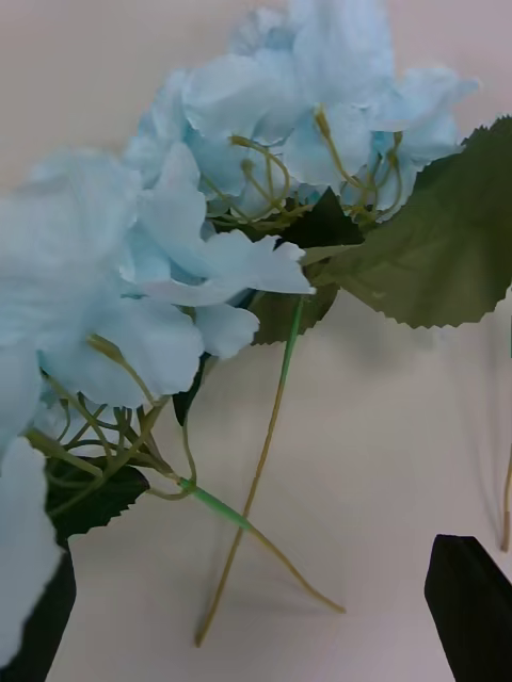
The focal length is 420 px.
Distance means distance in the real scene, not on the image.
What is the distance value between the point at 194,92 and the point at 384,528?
27.4 centimetres

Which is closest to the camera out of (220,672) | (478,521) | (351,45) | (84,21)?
(351,45)

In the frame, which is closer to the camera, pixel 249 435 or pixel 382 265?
pixel 382 265

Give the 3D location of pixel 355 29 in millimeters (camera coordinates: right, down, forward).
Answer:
(38, -115, 152)

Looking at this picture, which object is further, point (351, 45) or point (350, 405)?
point (350, 405)

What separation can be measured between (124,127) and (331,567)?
0.281 meters

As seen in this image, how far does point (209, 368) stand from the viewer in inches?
9.00

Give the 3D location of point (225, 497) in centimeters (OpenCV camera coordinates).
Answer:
(-1.6, 8.8, 23.4)

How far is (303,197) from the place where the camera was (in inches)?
7.34

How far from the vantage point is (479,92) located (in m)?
0.303

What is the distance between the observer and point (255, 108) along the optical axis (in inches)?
6.38

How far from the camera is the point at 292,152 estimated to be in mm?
172

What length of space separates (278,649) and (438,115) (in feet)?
0.983

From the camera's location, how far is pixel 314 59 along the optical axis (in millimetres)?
155

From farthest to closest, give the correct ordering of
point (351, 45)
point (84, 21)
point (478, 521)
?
point (478, 521) > point (84, 21) > point (351, 45)

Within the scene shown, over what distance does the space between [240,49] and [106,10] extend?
92mm

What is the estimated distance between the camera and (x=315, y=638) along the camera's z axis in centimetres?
25.9

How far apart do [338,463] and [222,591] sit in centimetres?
10.1

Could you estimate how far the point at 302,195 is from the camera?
0.608 ft

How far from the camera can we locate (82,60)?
0.201m

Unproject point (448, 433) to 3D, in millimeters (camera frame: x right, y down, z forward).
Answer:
(140, 66, 298)

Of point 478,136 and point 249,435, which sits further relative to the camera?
point 249,435

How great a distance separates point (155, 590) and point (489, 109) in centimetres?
39.1
